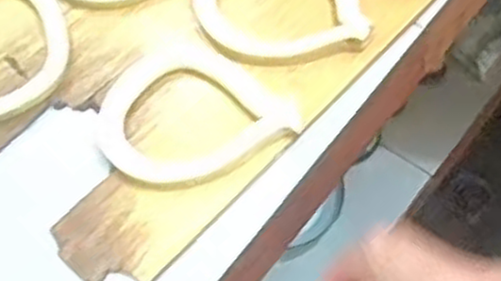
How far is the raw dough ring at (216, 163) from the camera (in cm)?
68.7
